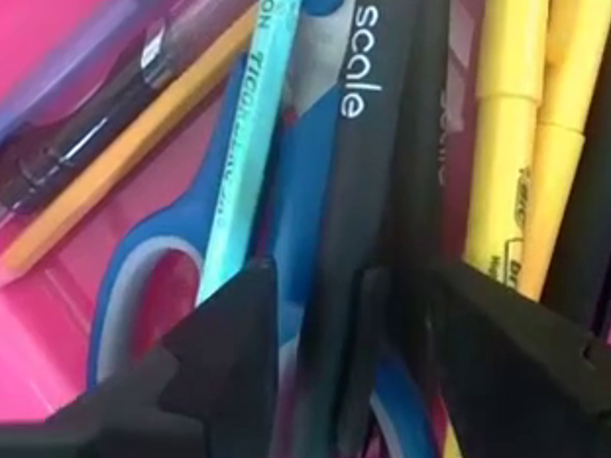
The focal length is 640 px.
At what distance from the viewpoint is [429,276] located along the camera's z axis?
10.2 centimetres

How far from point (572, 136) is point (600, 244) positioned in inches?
0.75

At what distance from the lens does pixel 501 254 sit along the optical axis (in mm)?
97

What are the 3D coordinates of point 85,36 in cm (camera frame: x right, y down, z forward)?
(-4.7, -4.1, 13.0)

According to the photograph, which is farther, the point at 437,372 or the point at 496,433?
the point at 437,372

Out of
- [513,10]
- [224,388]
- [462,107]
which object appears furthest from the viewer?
[462,107]

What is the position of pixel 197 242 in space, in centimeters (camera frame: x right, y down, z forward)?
(-1.8, 0.2, 10.8)

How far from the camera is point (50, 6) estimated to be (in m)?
0.13

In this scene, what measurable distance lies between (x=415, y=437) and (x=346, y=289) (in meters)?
0.03

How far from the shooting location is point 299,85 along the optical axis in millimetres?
102

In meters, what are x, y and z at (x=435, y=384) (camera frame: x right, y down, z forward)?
(0.021, 0.025, 0.106)

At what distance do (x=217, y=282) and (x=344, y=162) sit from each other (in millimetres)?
28

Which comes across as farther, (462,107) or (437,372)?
(462,107)

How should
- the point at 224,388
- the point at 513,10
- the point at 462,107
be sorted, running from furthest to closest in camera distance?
the point at 462,107 → the point at 513,10 → the point at 224,388

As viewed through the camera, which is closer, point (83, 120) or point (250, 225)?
point (250, 225)

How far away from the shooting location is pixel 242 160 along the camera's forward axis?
9.9 centimetres

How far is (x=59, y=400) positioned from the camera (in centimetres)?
14.0

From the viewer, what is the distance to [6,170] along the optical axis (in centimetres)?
13.5

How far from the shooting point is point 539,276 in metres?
0.10

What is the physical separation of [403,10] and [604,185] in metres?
0.04

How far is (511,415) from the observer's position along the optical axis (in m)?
0.07

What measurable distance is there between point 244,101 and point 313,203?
0.02m

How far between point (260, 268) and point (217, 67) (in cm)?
5.2
